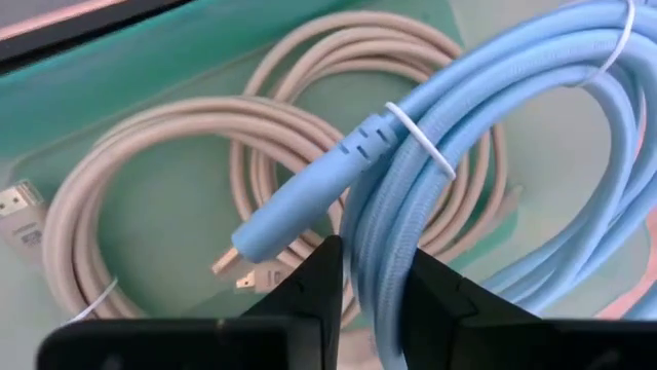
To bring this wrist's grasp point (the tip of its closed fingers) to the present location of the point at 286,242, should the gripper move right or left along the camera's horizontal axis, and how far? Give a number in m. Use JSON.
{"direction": "left", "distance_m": 0.022}

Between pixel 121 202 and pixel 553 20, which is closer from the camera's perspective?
pixel 553 20

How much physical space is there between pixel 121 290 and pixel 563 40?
0.189 m

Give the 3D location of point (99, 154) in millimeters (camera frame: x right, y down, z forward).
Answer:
(-90, -13, 128)

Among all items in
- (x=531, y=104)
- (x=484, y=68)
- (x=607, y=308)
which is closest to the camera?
(x=484, y=68)

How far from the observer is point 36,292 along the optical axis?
0.147m

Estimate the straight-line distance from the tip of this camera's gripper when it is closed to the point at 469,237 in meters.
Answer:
0.108

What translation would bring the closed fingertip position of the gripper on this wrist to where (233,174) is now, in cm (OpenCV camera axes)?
(-5.5, -2.6, 4.4)

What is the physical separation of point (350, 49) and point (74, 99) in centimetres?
12.0

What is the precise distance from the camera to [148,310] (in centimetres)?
16.1

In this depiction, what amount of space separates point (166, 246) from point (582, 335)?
0.164m

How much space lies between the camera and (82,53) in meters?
0.126

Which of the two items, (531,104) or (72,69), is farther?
(531,104)

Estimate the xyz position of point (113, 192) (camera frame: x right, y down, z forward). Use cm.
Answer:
(-9.9, 0.2, 14.9)

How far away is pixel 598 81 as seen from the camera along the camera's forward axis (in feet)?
0.292

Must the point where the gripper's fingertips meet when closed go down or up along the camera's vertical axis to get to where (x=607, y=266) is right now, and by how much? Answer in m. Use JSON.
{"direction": "down", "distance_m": 0.039}

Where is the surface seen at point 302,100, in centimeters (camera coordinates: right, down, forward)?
(-1.4, -4.4, 16.5)

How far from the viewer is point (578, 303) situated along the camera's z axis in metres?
0.242

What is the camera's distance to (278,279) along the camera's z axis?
0.163 m

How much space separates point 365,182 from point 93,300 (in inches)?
4.97

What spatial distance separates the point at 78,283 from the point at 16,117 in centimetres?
7.0

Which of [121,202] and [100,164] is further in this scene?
[121,202]

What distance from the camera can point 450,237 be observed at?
18.3 cm

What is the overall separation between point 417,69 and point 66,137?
6.49 inches

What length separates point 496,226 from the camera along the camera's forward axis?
20.7cm

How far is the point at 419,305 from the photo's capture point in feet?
0.245

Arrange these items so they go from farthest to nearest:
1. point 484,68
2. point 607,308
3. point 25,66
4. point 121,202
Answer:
point 607,308 → point 121,202 → point 25,66 → point 484,68
